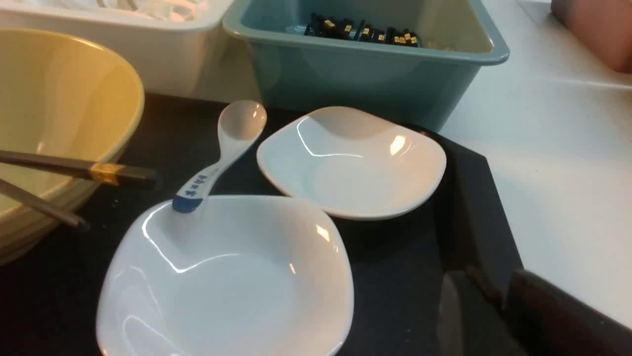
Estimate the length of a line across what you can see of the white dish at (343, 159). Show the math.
Real span ≈ 13.0 cm
Edges: (272, 134), (430, 195)
Apparent span = √((430 − 272)² + (195 − 134)²) = 169 px
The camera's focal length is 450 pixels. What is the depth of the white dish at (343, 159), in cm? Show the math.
Depth = focal length × real span ÷ apparent span = 450 × 13.0 ÷ 169 = 34.6 cm
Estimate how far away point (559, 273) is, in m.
0.31
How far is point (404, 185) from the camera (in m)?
0.34
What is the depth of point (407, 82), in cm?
37.7
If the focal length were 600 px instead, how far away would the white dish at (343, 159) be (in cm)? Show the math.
Depth = focal length × real span ÷ apparent span = 600 × 13.0 ÷ 169 = 46.2 cm
